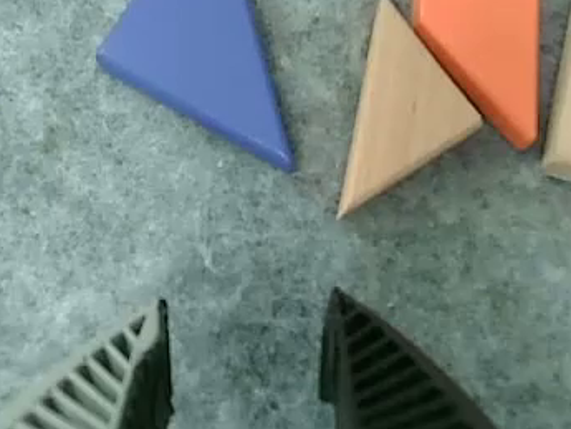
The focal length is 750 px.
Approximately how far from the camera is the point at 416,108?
15.3cm

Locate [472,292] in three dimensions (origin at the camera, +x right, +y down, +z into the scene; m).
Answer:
(0.038, 0.016, 0.155)

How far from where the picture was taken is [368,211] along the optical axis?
0.16 meters

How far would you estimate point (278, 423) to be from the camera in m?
0.15

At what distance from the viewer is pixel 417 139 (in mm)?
152

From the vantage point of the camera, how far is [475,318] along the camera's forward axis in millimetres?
154

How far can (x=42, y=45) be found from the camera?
159 mm

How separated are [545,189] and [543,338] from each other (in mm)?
30

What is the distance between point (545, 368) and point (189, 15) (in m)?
0.10

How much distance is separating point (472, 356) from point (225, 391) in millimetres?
50

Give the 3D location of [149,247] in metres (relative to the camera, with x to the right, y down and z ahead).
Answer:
(-0.028, 0.007, 0.153)

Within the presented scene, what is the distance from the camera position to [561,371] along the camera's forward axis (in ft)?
0.51

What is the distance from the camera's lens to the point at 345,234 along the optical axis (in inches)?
6.12

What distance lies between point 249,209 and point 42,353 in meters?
0.05

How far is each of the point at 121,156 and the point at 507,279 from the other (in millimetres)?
83

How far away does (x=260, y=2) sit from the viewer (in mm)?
164

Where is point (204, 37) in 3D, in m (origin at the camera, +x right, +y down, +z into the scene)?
(-0.017, -0.037, 0.155)

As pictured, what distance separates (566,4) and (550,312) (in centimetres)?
6.8
